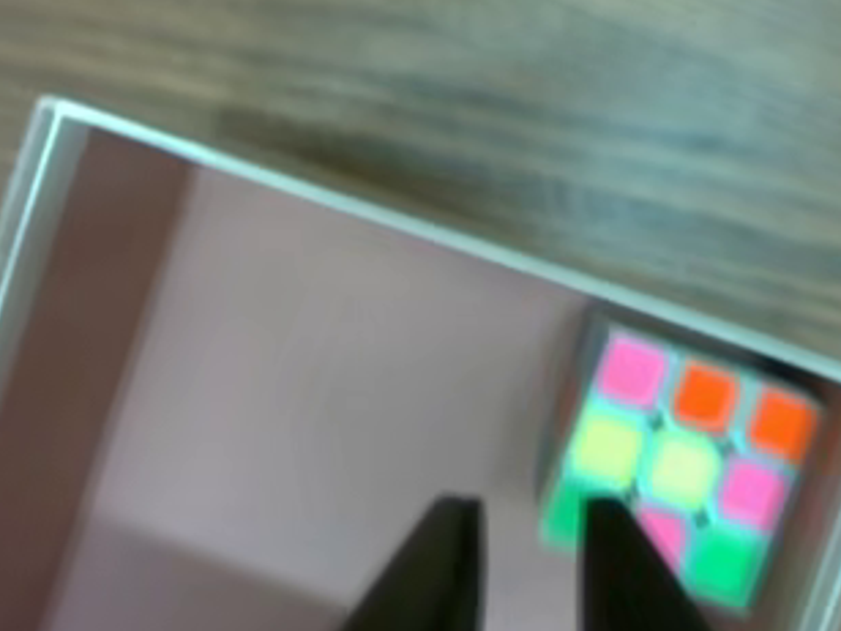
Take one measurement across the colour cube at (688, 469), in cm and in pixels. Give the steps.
True size ≈ 5.7 cm
Edge pixels: (571, 427), (784, 504)
Size in pixels = sqrt((784 - 571)^2 + (504 - 427)^2) = 226 px
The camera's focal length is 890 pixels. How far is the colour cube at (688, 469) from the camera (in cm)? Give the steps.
Distance from the camera = focal length * true size / size in pixels = 890 * 5.7 / 226 = 22.4 cm
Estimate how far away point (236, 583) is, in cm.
27.9
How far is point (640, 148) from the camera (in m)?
0.275
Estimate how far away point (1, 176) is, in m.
0.276
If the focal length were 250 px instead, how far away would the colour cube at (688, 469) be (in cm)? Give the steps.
Distance from the camera = focal length * true size / size in pixels = 250 * 5.7 / 226 = 6.3 cm
